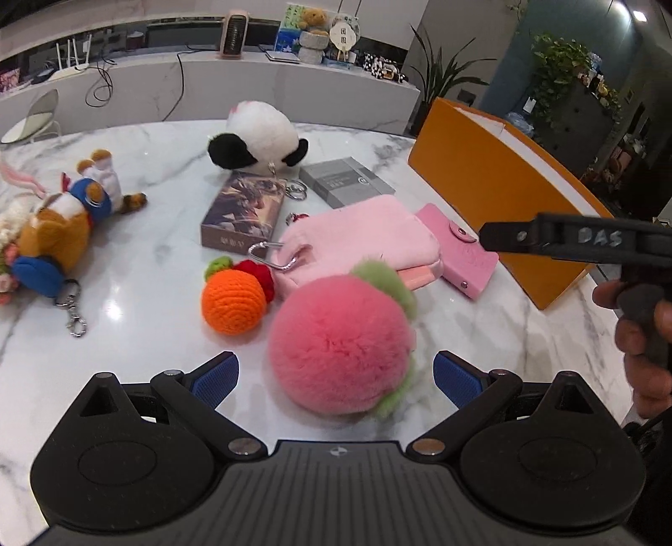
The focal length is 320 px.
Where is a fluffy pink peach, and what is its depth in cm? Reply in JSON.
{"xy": [341, 338], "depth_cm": 14.8}
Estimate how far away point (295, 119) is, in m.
1.373
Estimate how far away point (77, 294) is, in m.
0.178
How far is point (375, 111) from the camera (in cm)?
147.6
